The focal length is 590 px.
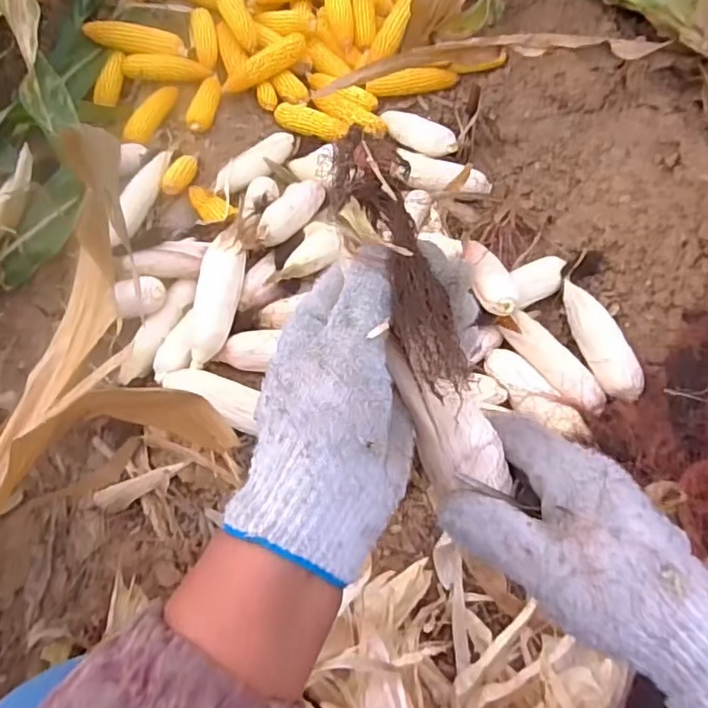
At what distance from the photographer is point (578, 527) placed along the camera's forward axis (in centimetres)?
29.8

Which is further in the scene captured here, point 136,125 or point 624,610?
point 136,125

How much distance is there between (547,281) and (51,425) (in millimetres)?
712

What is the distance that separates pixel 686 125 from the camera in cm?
94.2

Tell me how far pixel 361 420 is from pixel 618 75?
1.067 m

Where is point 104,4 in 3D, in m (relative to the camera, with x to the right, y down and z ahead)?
(-0.554, -0.775, 1.223)

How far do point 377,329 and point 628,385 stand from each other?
0.653 m

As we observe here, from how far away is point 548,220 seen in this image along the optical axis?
99.5cm

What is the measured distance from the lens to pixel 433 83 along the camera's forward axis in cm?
118.3

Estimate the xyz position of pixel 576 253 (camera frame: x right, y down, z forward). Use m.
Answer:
(0.355, -0.163, 0.948)

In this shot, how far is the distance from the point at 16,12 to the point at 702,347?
3.964ft

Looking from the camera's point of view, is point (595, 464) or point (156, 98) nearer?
point (595, 464)

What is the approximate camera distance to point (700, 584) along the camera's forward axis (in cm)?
28.3

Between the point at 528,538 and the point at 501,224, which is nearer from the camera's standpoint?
the point at 528,538

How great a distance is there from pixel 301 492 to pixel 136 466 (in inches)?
24.74

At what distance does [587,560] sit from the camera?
287 mm

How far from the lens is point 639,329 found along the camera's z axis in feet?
2.920

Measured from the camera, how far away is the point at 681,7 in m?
0.973

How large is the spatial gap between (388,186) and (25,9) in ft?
3.471

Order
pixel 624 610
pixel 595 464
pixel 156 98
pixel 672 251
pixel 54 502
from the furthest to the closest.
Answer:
pixel 156 98 > pixel 672 251 > pixel 54 502 > pixel 595 464 > pixel 624 610

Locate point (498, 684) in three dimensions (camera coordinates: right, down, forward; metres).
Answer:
(0.150, 0.343, 0.650)

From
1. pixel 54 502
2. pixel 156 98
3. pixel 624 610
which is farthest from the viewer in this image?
pixel 156 98

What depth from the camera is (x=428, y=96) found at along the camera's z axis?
1.185m
